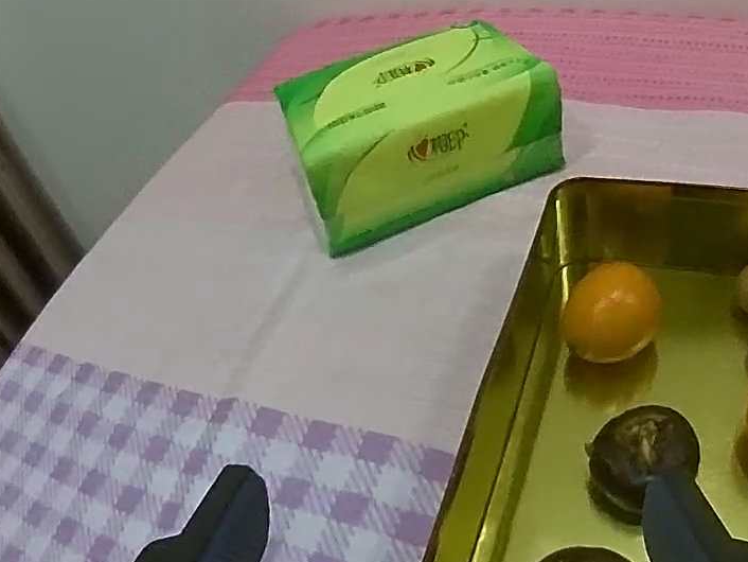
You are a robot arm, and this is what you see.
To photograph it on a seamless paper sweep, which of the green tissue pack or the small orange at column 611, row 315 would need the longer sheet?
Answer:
the green tissue pack
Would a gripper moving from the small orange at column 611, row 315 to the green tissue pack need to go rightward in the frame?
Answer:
no
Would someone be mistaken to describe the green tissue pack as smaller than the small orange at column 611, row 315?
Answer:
yes
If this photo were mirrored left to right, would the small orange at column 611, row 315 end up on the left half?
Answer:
yes
